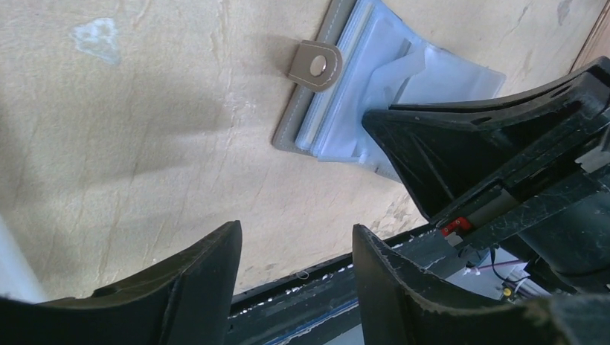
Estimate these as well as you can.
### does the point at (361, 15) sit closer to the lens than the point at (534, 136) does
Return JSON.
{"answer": false}

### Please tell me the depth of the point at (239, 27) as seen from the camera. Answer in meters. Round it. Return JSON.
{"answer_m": 0.16}

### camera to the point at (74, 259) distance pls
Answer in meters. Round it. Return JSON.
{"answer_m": 0.16}

